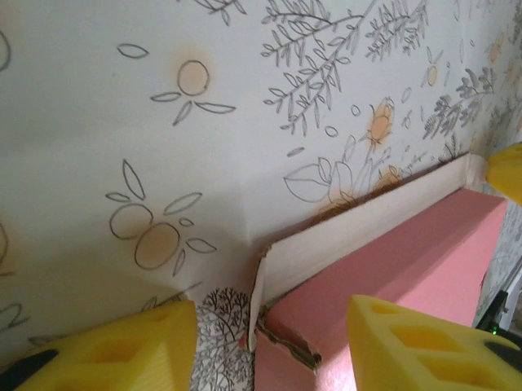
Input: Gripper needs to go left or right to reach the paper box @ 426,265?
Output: right
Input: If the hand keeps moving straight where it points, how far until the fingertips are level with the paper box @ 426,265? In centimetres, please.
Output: 4.2 cm
